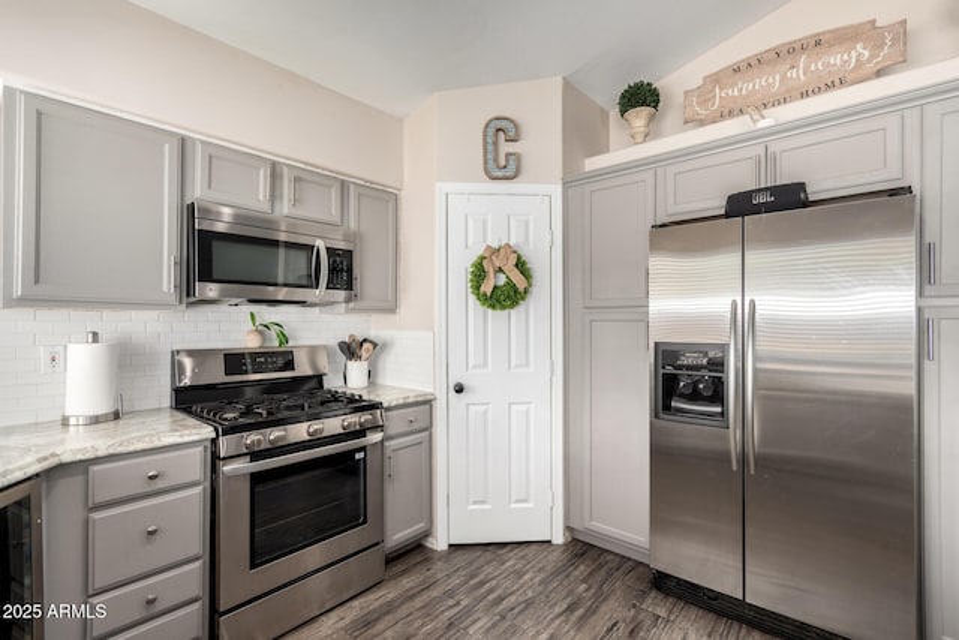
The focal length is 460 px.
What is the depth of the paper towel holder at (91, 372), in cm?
191.9
